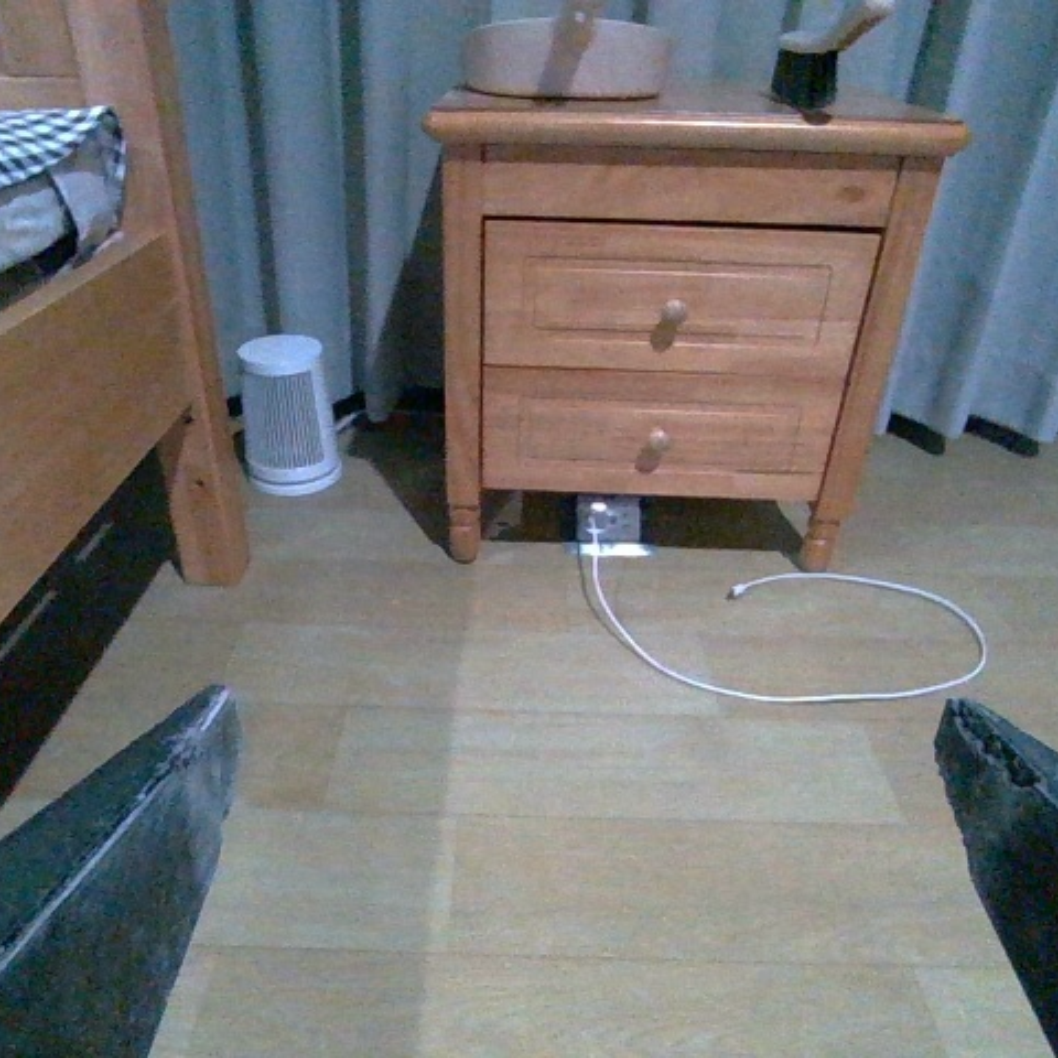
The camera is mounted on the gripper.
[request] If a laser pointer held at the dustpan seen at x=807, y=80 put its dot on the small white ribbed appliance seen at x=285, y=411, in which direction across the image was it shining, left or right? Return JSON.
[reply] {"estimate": "left"}
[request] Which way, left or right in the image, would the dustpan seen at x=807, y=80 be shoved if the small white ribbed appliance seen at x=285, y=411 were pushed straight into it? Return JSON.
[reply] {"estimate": "right"}
